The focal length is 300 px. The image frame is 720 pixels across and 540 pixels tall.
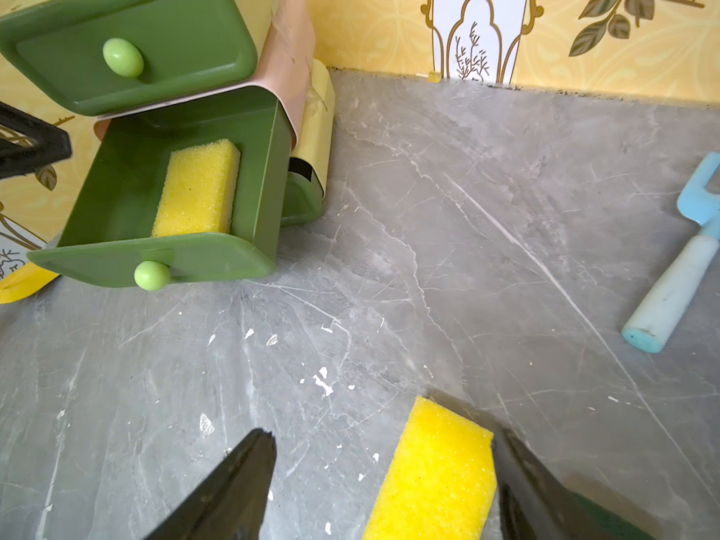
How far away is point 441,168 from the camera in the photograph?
0.376 m

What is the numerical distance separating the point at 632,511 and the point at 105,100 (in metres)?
0.499

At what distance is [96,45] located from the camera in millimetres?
243

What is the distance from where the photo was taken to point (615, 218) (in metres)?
0.289

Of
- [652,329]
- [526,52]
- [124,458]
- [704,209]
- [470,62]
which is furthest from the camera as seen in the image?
[470,62]

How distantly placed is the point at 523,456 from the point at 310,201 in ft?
1.020

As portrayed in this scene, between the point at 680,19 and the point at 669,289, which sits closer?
the point at 669,289

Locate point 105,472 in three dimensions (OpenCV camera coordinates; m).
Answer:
(-0.234, 0.174, 0.290)

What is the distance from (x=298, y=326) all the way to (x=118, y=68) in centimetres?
24.3

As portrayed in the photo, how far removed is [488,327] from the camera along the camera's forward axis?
0.267 meters

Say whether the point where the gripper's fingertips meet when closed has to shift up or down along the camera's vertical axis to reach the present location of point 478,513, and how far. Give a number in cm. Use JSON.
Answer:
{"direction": "down", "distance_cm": 9.5}

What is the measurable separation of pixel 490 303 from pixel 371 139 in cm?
27.7

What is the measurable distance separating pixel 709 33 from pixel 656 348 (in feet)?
1.141

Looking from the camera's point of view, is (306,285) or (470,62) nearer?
(306,285)

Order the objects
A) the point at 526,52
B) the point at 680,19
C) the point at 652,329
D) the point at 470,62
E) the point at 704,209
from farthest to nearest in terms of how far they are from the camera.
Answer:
the point at 470,62
the point at 526,52
the point at 680,19
the point at 704,209
the point at 652,329

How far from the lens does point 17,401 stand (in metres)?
0.356

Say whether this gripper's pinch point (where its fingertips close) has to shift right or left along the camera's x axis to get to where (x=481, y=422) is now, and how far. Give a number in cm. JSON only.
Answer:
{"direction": "right", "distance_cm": 9.0}

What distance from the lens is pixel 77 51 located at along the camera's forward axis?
24.8 centimetres

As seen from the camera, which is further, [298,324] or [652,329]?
[298,324]

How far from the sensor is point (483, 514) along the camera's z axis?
0.192 m

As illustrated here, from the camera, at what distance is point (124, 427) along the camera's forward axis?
308mm

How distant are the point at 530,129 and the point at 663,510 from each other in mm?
362

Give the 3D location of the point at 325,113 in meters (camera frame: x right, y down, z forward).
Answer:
(-0.045, -0.193, 0.406)

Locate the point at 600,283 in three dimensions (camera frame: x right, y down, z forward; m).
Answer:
(0.216, 0.011, 0.261)

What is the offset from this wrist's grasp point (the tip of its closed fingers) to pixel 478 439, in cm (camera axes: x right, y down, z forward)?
(8.0, 6.2, 11.8)

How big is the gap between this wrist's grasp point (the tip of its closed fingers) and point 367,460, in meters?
0.172

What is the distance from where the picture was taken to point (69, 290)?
0.429 metres
